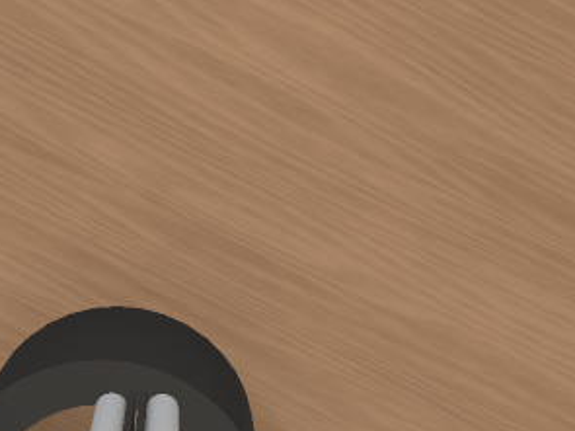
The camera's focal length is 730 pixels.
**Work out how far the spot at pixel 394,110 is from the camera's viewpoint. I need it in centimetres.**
27.2

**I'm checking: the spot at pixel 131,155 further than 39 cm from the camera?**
No

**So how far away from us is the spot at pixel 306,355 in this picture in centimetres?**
29.0

